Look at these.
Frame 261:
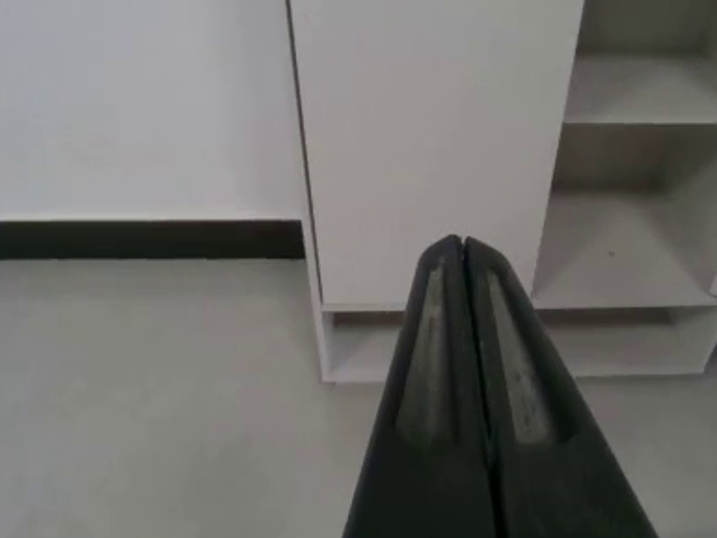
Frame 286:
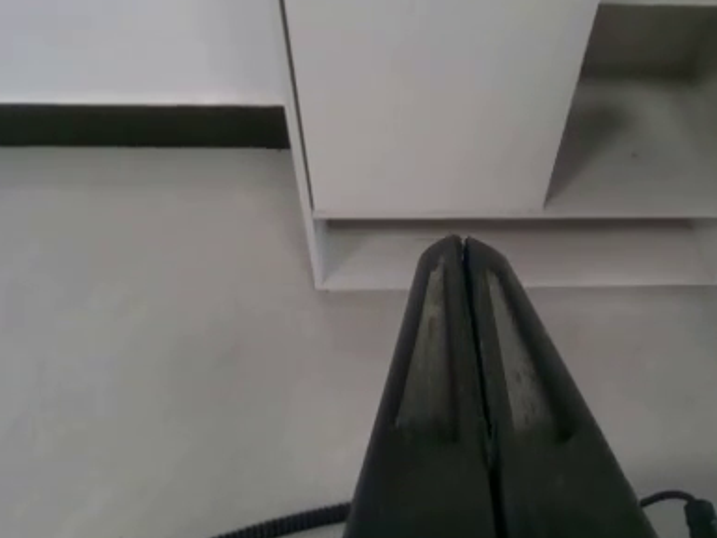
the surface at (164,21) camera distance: 558 millimetres
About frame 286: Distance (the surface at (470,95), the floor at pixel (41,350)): 391 millimetres
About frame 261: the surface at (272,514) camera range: 476 millimetres
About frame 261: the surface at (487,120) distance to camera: 409 millimetres
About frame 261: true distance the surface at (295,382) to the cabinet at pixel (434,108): 294 millimetres
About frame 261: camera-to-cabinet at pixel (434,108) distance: 406 millimetres
